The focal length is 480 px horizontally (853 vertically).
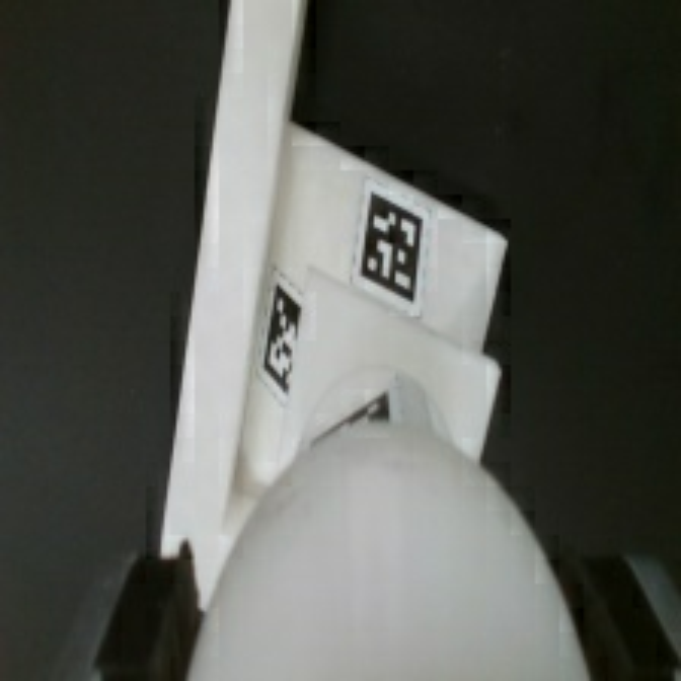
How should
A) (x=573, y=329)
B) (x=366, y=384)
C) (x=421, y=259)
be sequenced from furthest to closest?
1. (x=573, y=329)
2. (x=421, y=259)
3. (x=366, y=384)

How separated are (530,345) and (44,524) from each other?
0.688 ft

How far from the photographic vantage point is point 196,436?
171 mm

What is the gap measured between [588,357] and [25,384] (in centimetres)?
23.0

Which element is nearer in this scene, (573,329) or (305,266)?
(305,266)

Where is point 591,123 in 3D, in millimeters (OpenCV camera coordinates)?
(94, -45, 184)

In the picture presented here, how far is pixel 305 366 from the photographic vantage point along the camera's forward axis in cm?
13.0

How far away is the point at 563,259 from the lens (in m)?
0.192

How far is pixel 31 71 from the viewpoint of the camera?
0.178 metres

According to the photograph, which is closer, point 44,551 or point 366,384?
point 366,384

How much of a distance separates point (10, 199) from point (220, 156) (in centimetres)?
9.4

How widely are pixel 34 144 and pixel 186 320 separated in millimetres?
66

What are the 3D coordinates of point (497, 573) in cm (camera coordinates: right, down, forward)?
(2.1, 1.8, 6.5)

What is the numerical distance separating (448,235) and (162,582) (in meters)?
0.128

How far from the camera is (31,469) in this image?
20.2 centimetres

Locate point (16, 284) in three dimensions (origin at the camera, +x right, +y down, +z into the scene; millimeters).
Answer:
(-130, -11, 190)

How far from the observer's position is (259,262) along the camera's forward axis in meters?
0.159

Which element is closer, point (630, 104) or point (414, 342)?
point (414, 342)

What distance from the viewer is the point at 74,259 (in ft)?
0.620

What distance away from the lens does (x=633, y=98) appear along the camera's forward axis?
0.182m

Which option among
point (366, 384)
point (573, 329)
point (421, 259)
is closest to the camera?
point (366, 384)

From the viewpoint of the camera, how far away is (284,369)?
0.592 feet

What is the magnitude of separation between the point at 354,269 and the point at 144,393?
0.311ft
